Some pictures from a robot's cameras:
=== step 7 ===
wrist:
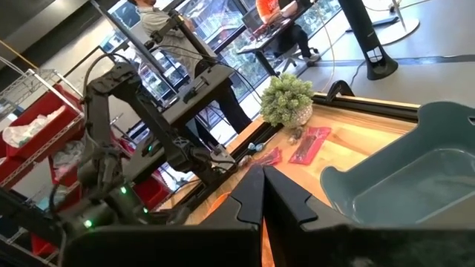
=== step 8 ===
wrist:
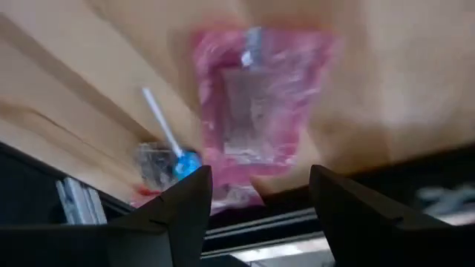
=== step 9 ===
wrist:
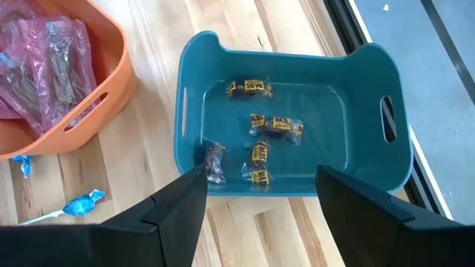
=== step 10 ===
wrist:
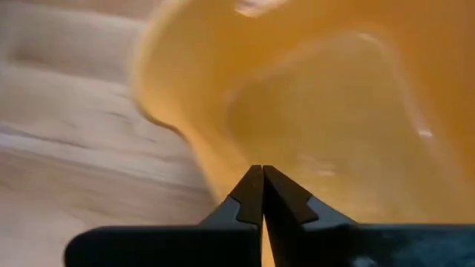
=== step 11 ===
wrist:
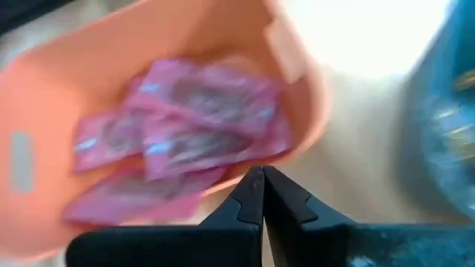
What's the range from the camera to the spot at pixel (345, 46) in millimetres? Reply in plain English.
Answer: 217 mm or so.
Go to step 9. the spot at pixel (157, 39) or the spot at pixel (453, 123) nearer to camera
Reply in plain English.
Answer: Closer: the spot at pixel (157, 39)
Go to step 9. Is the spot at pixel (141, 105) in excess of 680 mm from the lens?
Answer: No.
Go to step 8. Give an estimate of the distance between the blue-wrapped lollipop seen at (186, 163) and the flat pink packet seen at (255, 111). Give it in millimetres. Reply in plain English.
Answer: About 64 mm, straight-line.
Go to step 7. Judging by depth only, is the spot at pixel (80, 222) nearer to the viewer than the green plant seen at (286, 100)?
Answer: Yes.
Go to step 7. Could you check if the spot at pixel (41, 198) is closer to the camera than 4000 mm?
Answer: Yes.
